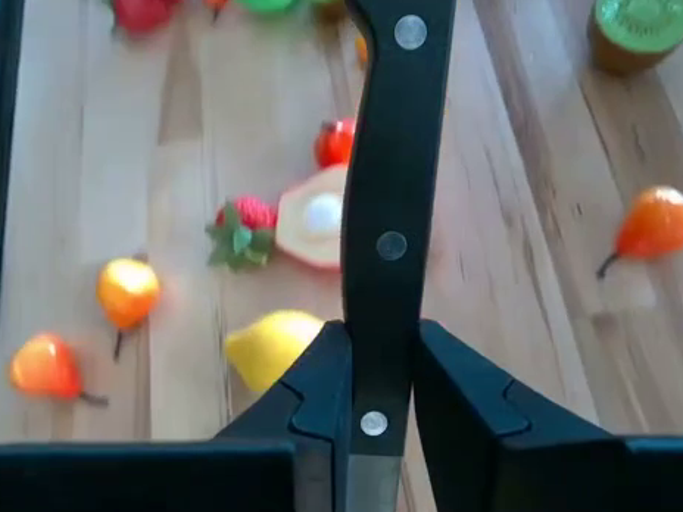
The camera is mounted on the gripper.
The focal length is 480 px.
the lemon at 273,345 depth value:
21.4 cm.
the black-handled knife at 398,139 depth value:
8.8 cm.
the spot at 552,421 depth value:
6.1 cm.
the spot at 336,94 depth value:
29.3 cm.
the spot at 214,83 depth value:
30.8 cm.
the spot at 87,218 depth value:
28.9 cm.
